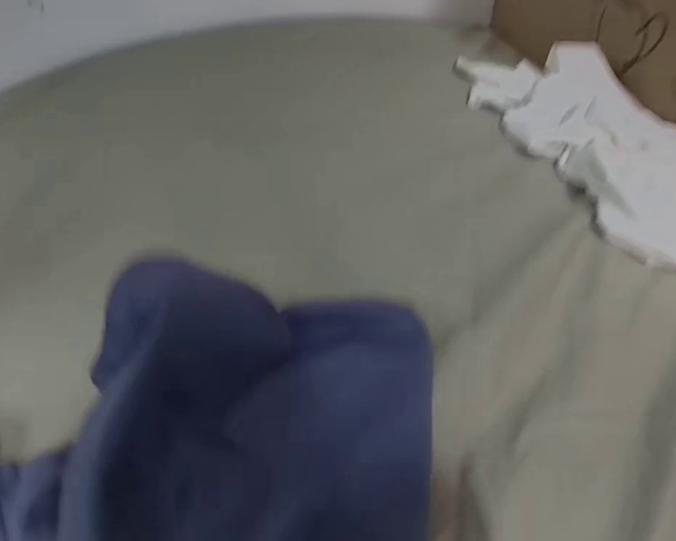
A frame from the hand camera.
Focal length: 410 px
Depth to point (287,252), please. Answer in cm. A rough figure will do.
22 centimetres.

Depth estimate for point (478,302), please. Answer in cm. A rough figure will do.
The depth is 19 centimetres.

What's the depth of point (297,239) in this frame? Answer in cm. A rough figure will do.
The camera is 23 centimetres from point (297,239).

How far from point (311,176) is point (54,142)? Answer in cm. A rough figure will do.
My estimate is 32 centimetres.

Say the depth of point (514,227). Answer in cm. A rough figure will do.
It's roughly 23 centimetres from the lens.

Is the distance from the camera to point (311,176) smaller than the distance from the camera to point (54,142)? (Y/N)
Y.

